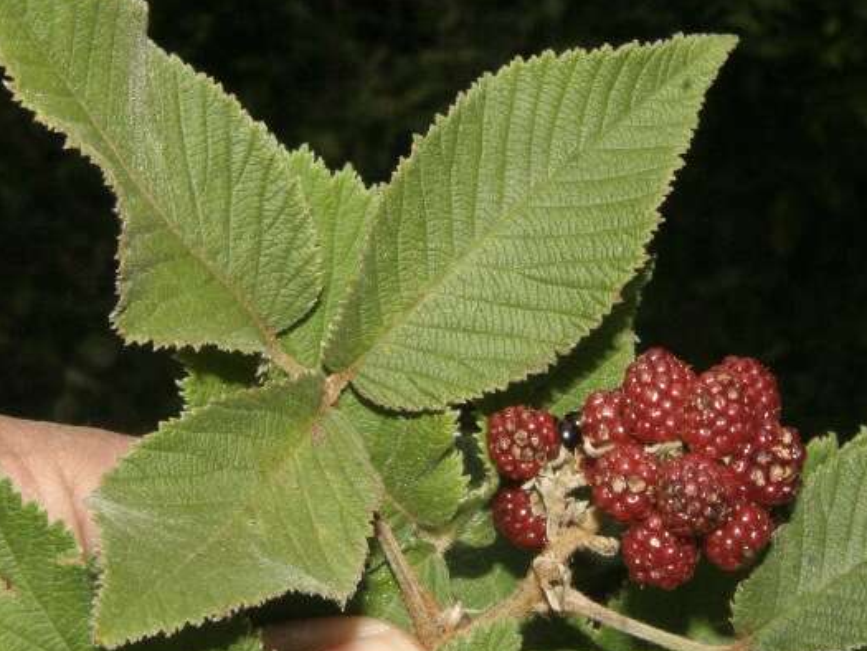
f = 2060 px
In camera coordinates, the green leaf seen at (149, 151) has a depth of 24.5 cm.
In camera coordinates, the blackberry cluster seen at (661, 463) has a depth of 25.2 cm.
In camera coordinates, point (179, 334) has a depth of 24.8 cm.
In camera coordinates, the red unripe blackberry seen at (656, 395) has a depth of 25.3 cm.
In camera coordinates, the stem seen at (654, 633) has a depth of 25.9 cm.
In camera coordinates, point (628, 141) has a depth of 25.6 cm.
